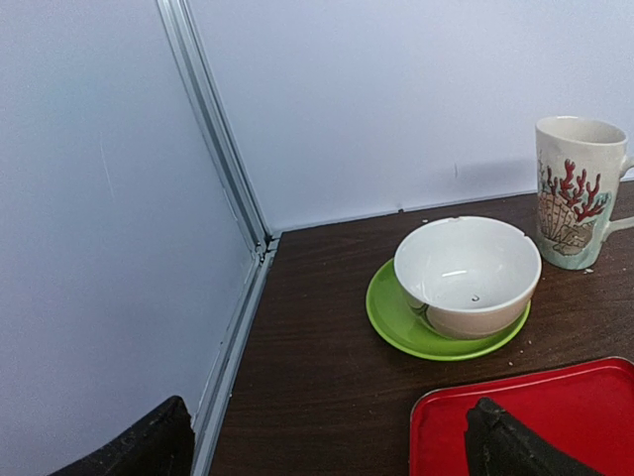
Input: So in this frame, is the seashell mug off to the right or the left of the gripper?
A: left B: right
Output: B
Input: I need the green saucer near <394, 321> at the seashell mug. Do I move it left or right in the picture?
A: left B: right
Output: B
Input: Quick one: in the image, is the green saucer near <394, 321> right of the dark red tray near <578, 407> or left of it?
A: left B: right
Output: A
